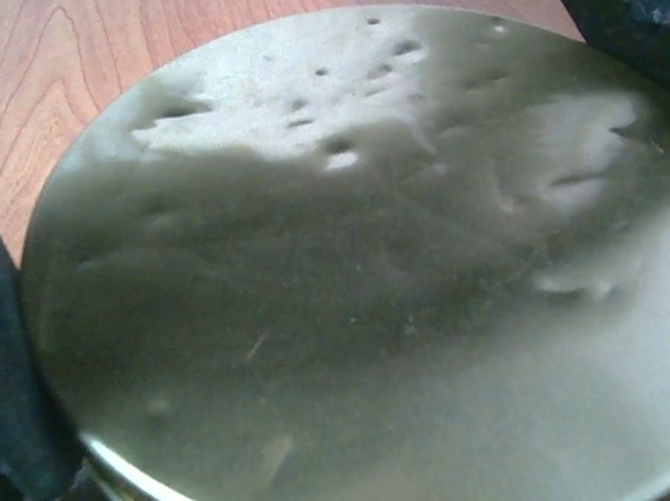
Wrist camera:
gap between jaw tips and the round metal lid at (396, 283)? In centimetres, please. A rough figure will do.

roughly 5 cm

